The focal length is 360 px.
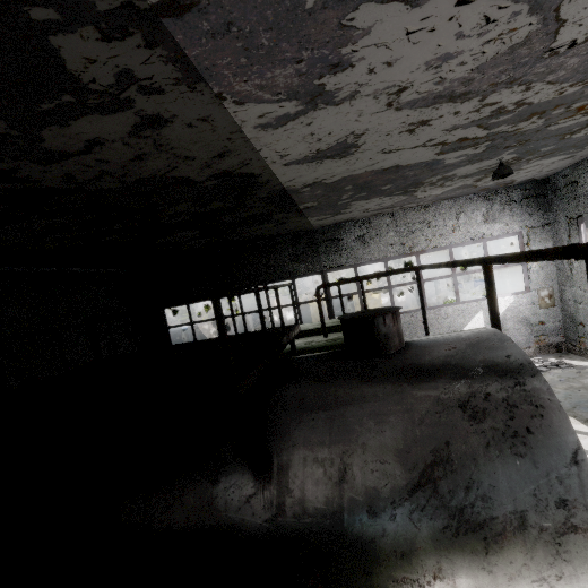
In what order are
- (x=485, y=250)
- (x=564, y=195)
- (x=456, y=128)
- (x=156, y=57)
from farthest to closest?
(x=485, y=250) → (x=564, y=195) → (x=456, y=128) → (x=156, y=57)

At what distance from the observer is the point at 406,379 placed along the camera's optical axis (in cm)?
361

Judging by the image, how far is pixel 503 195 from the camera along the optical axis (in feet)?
48.9

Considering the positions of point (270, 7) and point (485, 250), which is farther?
point (485, 250)

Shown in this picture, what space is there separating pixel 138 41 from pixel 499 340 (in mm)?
4385

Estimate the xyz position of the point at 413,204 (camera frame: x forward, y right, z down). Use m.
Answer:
(14.54, 4.62, -3.42)

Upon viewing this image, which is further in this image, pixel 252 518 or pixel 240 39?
pixel 240 39

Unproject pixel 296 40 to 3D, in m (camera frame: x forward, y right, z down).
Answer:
(3.55, 0.02, -2.34)

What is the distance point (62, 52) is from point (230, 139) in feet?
8.21

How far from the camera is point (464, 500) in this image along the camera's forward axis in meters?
2.81

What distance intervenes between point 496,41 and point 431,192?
351 inches

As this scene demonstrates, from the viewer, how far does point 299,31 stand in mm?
3437

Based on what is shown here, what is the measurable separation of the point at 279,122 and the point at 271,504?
4698 mm

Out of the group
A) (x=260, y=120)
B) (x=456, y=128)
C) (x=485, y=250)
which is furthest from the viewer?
(x=485, y=250)

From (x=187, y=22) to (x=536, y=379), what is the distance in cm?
423

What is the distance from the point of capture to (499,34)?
418cm

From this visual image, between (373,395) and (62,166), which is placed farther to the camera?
(62,166)

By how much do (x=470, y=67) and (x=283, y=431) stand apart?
4.90 metres

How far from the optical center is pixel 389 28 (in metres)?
3.69

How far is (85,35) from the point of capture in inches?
116

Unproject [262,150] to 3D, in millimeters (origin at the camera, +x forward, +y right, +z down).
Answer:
(6034, -516, -2284)

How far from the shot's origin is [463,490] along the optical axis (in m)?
2.84

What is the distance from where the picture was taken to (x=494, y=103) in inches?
240
